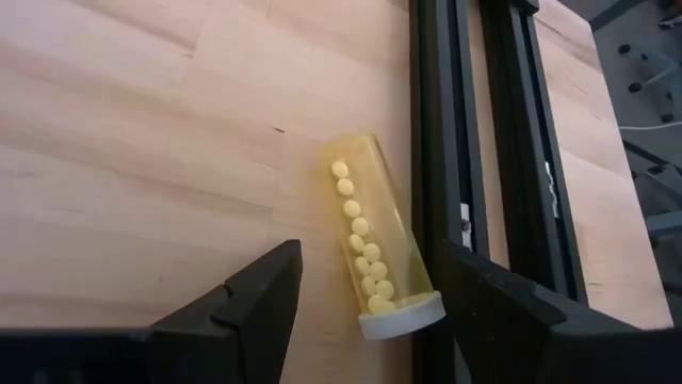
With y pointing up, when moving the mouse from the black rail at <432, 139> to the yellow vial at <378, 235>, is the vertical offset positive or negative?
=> negative
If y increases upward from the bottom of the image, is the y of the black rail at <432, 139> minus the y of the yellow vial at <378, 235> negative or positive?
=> positive
